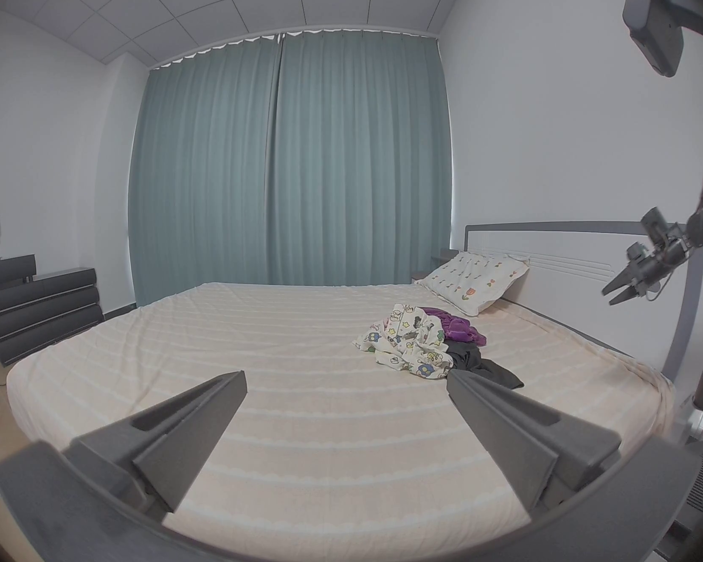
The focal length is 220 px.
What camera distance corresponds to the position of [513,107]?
86.3cm

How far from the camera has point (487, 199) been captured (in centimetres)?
128.4

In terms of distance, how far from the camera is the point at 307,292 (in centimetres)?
142.2

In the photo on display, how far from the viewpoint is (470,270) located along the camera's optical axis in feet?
4.015

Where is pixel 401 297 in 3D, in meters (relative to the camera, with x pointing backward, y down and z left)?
(-1.315, 0.099, -0.300)

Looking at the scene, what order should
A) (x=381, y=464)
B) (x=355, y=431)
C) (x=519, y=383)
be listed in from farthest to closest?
(x=519, y=383) → (x=355, y=431) → (x=381, y=464)

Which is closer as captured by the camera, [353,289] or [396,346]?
[396,346]

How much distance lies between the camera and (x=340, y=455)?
1.076ft

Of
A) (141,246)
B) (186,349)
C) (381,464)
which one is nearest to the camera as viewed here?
(381,464)

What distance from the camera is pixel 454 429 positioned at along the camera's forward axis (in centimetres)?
37.1

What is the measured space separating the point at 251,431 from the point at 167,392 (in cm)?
25.8

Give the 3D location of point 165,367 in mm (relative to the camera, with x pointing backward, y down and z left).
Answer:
(-497, 259, 534)

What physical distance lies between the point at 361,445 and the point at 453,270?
127.9 cm

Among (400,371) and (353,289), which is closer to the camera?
(400,371)

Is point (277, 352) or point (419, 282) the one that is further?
point (419, 282)

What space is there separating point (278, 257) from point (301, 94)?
59.80 inches

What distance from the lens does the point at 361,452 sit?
33.5cm

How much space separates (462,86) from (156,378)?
99.25 inches

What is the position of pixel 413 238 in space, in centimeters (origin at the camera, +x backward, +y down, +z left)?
(-191.1, -37.5, -55.3)

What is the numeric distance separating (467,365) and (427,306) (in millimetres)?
597

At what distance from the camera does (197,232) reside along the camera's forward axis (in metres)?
1.795

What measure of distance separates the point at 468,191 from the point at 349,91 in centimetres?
137.6

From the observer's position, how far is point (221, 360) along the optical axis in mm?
580
